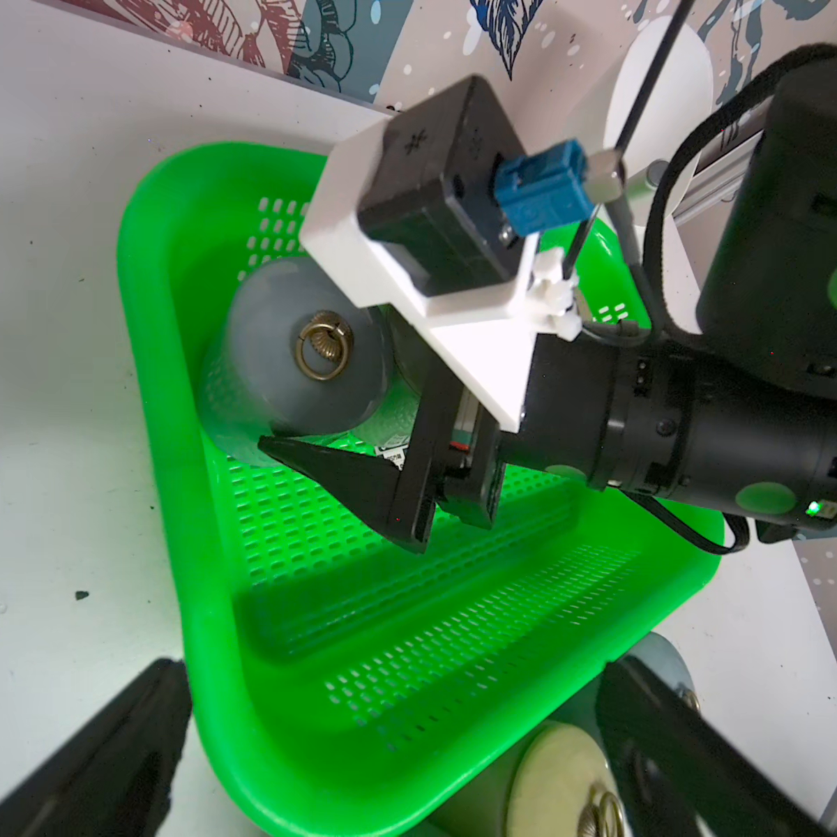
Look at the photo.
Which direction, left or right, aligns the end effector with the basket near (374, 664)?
left
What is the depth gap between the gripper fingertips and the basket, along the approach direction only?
10.4 cm
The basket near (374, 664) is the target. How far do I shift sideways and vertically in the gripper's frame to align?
left by 1.2 cm / down by 13.9 cm
